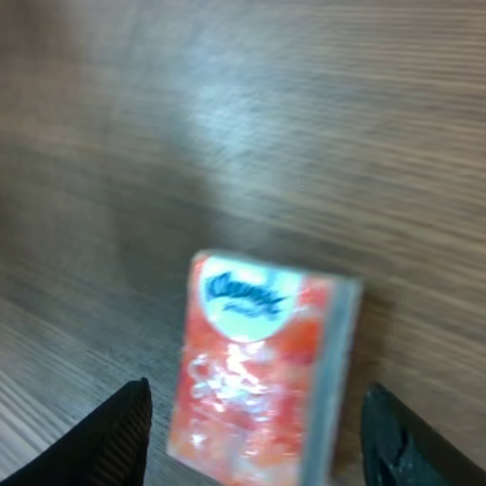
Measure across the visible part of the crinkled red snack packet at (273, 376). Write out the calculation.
Real size ≈ 5.4 cm
Opposite edges: (183, 361), (342, 389)
Apparent size = √((342 − 183)² + (389 − 361)²) = 161 px
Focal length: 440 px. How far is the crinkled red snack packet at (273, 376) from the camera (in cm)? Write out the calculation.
Distance = focal length × real size ÷ apparent size = 440 × 5.4 ÷ 161 = 14.8 cm
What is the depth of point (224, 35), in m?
0.188
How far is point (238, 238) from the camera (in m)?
0.176
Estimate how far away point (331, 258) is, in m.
0.158
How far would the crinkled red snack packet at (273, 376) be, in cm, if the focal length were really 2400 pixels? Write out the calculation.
Distance = focal length × real size ÷ apparent size = 2400 × 5.4 ÷ 161 = 80.5 cm
